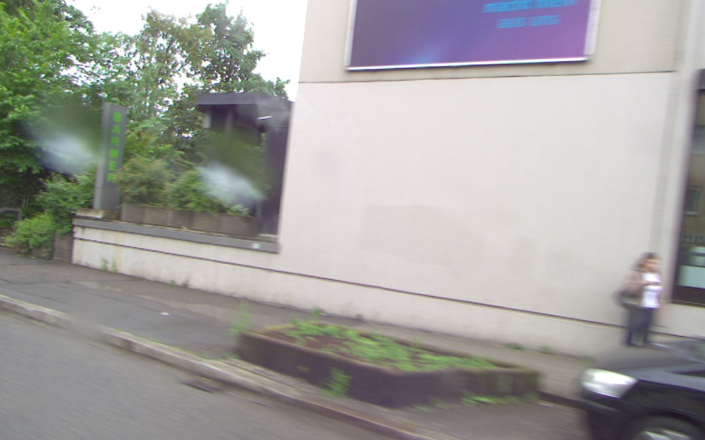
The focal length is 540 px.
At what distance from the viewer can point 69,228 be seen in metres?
13.3

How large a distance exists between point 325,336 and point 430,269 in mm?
2680

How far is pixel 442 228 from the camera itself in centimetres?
889

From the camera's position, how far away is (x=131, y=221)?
1228cm

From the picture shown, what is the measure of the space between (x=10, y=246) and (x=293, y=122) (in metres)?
8.90

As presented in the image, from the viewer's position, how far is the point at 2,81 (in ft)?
53.4

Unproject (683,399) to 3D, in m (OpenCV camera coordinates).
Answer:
(2.39, 1.25, 3.82)

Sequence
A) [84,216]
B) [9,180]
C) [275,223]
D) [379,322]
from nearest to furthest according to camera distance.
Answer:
[379,322]
[275,223]
[84,216]
[9,180]

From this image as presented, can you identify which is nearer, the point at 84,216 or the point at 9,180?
the point at 84,216

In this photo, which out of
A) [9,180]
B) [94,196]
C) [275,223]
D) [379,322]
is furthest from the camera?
[9,180]

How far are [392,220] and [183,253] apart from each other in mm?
4823

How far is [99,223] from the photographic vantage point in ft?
41.5

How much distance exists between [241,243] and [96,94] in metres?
11.0

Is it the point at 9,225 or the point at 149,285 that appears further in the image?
the point at 9,225

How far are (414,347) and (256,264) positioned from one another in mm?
4743

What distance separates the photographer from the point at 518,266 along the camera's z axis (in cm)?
829

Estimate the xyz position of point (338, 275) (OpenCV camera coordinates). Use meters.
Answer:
(-0.25, 0.97, 9.71)

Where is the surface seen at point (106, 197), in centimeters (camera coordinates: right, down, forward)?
(-596, -50, 1319)

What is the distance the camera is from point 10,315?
25.2 feet

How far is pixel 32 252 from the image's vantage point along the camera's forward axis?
1404 centimetres

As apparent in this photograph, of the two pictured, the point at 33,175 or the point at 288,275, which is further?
the point at 33,175

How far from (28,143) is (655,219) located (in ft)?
53.8

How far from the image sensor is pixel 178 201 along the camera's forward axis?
11766mm
